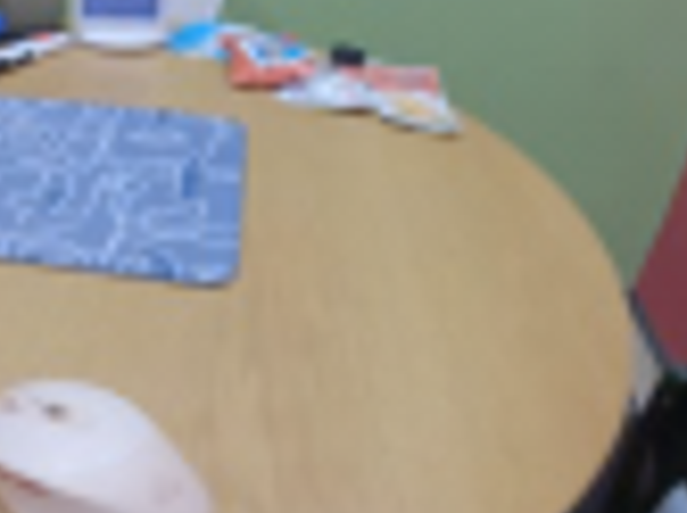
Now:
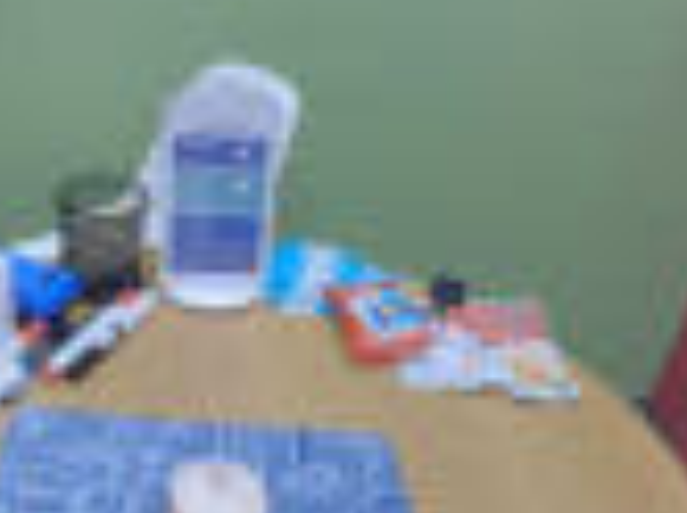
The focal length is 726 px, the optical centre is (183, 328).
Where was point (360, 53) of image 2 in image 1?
out of view
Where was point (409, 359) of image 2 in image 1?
[288, 87]
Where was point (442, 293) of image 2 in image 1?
[342, 55]
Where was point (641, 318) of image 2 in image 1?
[624, 199]
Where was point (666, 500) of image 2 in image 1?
[537, 211]
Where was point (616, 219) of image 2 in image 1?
[593, 90]
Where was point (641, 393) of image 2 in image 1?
[627, 280]
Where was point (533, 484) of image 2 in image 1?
[384, 171]
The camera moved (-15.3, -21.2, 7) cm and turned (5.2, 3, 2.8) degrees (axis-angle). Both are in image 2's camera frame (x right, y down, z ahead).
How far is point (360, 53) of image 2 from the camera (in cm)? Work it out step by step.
Same point in image 1: out of view, so can't triangulate
Depth: about 131.4 cm
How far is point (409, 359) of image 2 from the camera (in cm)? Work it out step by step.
Same point in image 1: (288, 87)
Lens distortion: too large to triangulate
Depth: about 65.8 cm
